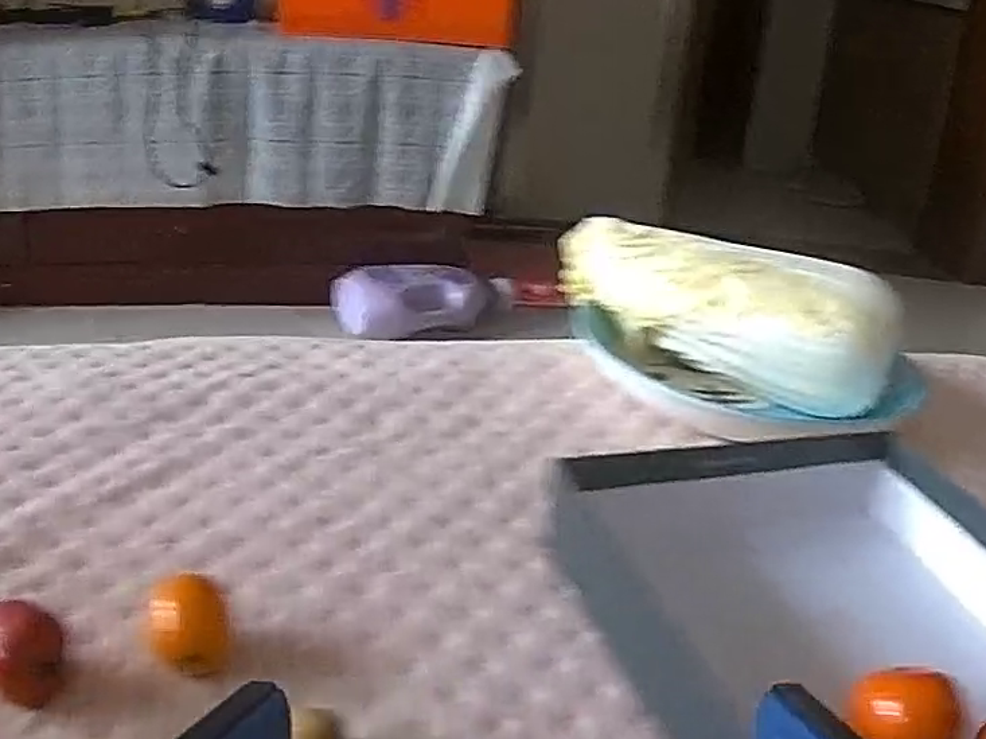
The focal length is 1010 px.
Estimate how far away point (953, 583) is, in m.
0.42
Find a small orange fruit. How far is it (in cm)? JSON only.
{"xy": [187, 610], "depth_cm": 31.9}
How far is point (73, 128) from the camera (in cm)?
158.2
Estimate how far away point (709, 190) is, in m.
3.11
